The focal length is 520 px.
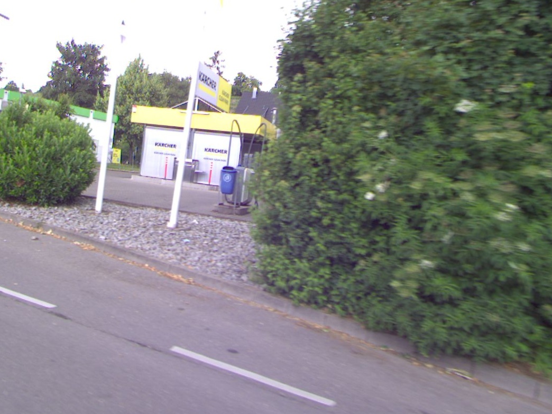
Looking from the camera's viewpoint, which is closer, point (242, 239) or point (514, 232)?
point (514, 232)

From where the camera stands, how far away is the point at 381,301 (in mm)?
5875

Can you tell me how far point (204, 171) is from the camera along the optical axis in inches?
971

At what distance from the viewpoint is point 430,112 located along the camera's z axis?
5.22 meters

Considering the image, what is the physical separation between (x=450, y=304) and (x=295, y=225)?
182 cm

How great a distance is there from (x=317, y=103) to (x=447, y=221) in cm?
210

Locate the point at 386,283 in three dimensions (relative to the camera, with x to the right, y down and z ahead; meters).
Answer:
(1.11, 0.75, 5.69)

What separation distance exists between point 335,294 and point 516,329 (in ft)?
5.89

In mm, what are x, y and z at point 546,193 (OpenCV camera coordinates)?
(2194, -119, 4715)

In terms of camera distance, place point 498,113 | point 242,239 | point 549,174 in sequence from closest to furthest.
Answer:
point 549,174 → point 498,113 → point 242,239

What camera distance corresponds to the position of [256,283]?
23.4 ft

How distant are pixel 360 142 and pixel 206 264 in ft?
12.9

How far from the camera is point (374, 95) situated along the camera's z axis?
5.53m

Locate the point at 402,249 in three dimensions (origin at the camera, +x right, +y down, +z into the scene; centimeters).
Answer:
(132, 44, 593)

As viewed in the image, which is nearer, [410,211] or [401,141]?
[410,211]

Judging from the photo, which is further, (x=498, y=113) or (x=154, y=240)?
(x=154, y=240)

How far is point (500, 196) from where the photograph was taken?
4592mm

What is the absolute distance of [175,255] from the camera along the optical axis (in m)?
8.33

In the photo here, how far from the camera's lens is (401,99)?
206 inches

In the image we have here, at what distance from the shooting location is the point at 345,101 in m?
6.17

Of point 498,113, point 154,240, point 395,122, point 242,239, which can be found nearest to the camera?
point 498,113

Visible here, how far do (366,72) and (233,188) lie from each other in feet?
28.7

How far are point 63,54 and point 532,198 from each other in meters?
56.1
